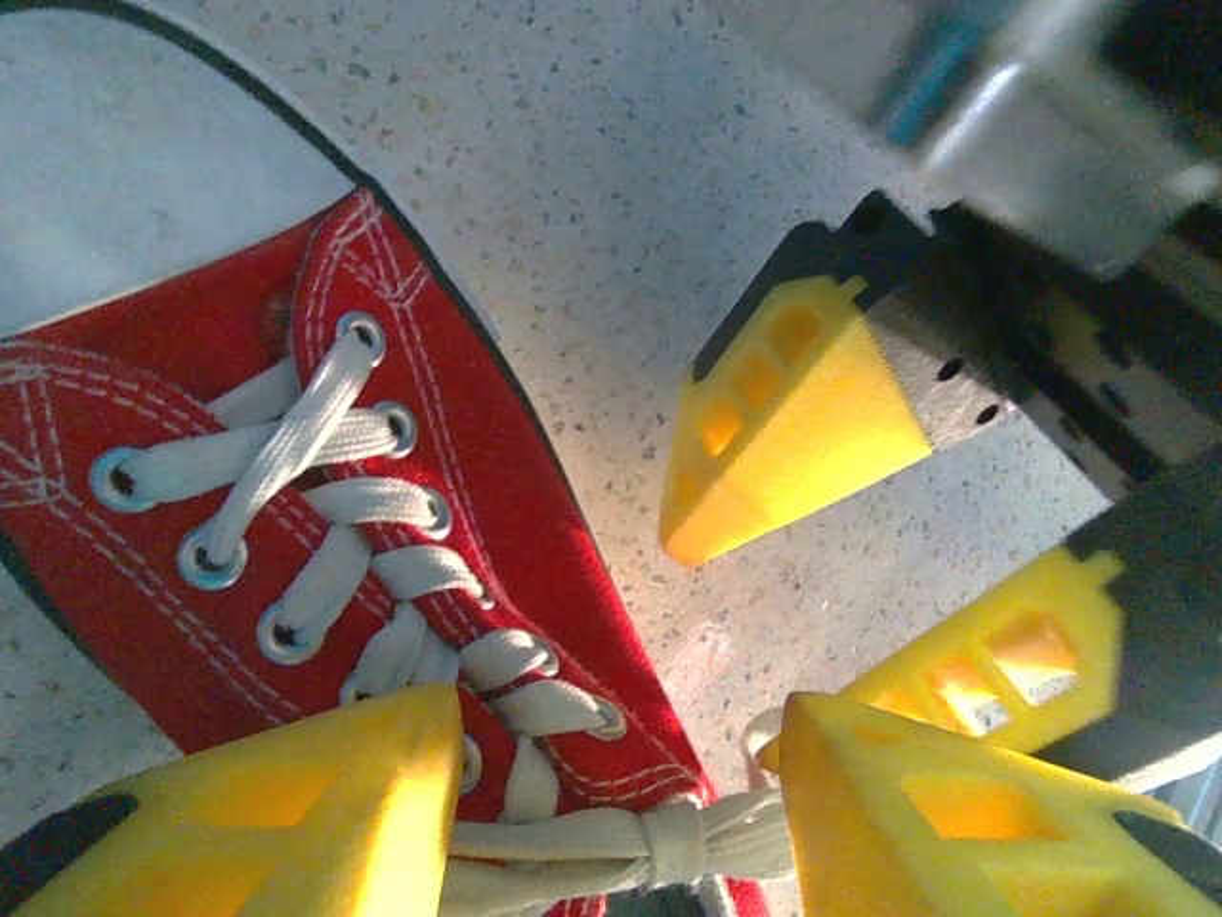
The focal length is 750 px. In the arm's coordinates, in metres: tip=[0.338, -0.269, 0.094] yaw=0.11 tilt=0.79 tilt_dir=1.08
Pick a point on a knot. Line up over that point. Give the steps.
Knot: pixel (673, 826)
Going straight down, the gripper lands at: (548, 703)
Offset right in the picture ≈ 0.017 m
Offset up in the picture ≈ -0.018 m
Picture right, in the arm's axes = (cos(yaw), sin(yaw)) = (cos(0.11), sin(0.11)) = (0.994, 0.110)
Picture up, in the arm's axes = (-sin(yaw), cos(yaw)) = (-0.110, 0.994)
Move = offset right × picture right + offset up × picture up = 0.017 × (0.994, 0.110) + (-0.018) × (-0.110, 0.994) = (0.019, -0.016) m
Target = tip + move = (0.338, -0.269) + (0.019, -0.016) = (0.357, -0.285) m
Length of the move = √(0.019² + (-0.016)²) = 0.025 m
Already lined up (within 0.02 m)? 0.025 ≥ 0.02, so no
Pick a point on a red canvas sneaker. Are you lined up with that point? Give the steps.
Red canvas sneaker: pixel (287, 497)
Going straight down, the gripper lands at: (548, 703)
Offset right in the picture ≈ -0.037 m
Offset up in the picture ≈ 0.030 m
Picture right, in the arm's axes = (cos(yaw), sin(yaw)) = (cos(0.11), sin(0.11)) = (0.994, 0.110)
Picture up, in the arm's axes = (-sin(yaw), cos(yaw)) = (-0.110, 0.994)
Move = offset right × picture right + offset up × picture up = -0.037 × (0.994, 0.110) + 0.030 × (-0.110, 0.994) = (-0.040, 0.026) m
Target = tip + move = (0.338, -0.269) + (-0.040, 0.026) = (0.298, -0.243) m
Length of the move = √((-0.040)² + 0.026²) = 0.048 m
Lined up (within 0.02 m)? 0.048 ≥ 0.02, so no
